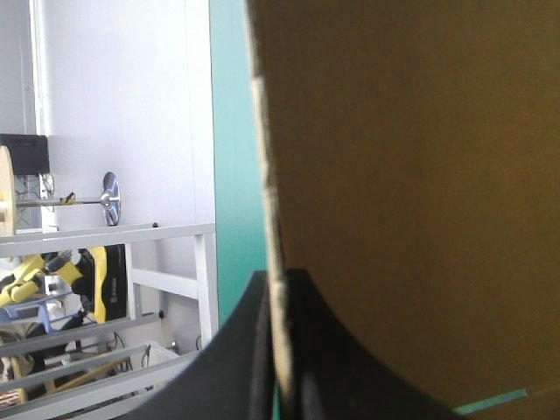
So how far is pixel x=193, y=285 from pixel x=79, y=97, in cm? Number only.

223

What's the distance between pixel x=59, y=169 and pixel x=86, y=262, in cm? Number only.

150

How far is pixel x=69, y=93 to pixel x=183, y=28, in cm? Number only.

204

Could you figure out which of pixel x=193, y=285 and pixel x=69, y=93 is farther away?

pixel x=69, y=93

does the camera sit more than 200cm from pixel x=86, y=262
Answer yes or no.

Yes.

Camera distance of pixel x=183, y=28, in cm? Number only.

219

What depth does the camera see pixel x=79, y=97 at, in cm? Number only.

354

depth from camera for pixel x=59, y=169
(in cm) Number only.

410

